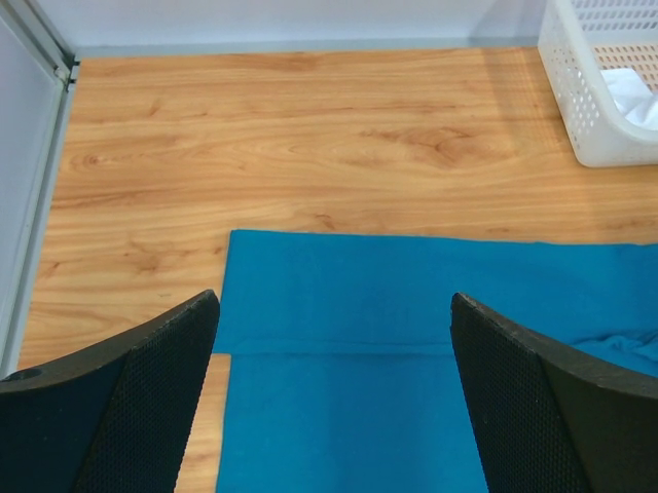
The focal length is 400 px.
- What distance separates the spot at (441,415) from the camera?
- Around 0.352 m
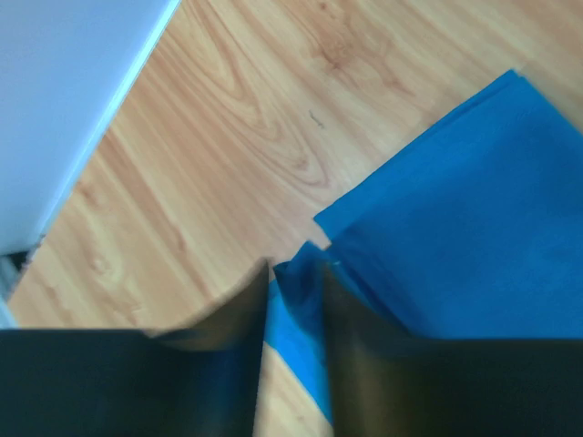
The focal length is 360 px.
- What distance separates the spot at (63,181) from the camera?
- Around 0.370 m
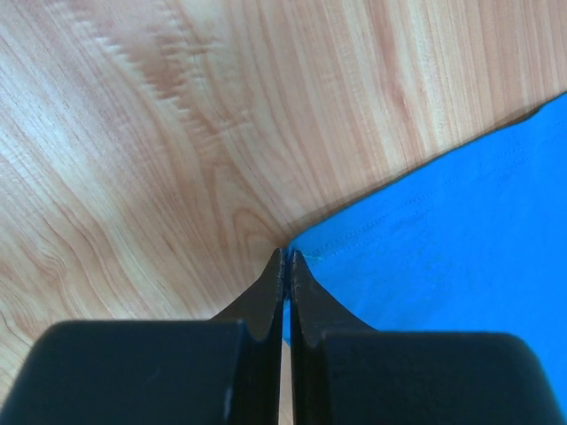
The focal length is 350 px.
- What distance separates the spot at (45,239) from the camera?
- Around 0.117 m
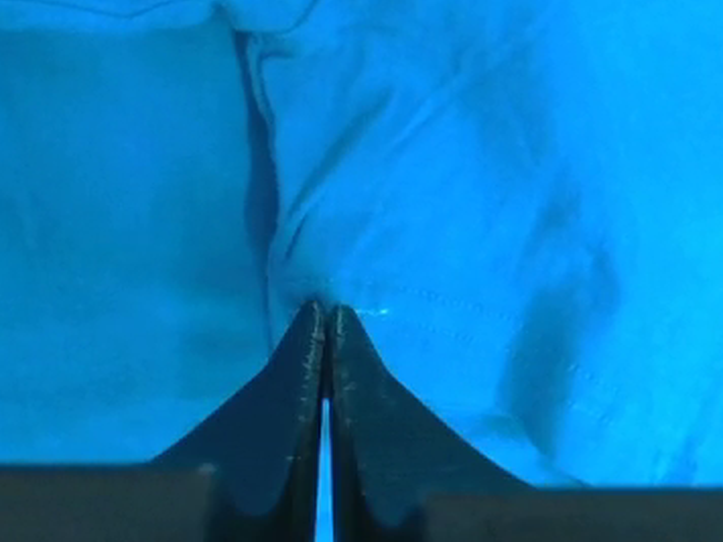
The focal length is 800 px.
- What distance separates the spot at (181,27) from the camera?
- Around 0.131 m
